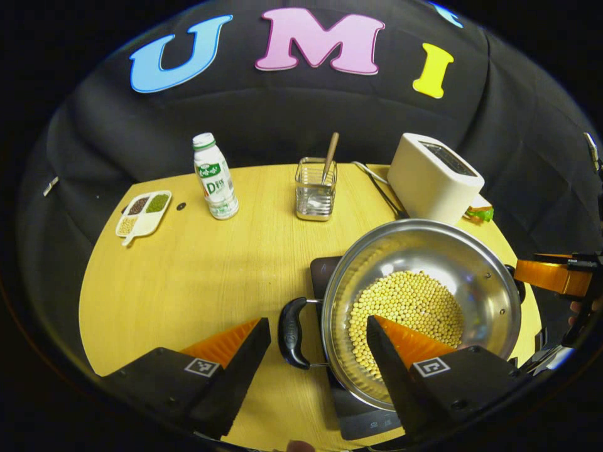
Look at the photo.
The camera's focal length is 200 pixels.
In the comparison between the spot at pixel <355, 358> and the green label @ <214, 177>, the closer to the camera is the spot at pixel <355, 358>.
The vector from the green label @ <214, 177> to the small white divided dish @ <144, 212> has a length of 26.9 cm.
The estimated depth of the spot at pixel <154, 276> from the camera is 30.9 cm.
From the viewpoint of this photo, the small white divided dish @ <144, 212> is 40.5 cm away.
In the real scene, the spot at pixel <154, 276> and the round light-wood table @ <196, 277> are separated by 10.3 cm, point to point.
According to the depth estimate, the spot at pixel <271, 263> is 33.9 cm from the camera.
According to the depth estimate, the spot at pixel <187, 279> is 31.3 cm from the camera.
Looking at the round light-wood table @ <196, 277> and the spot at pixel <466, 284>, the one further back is the round light-wood table @ <196, 277>.
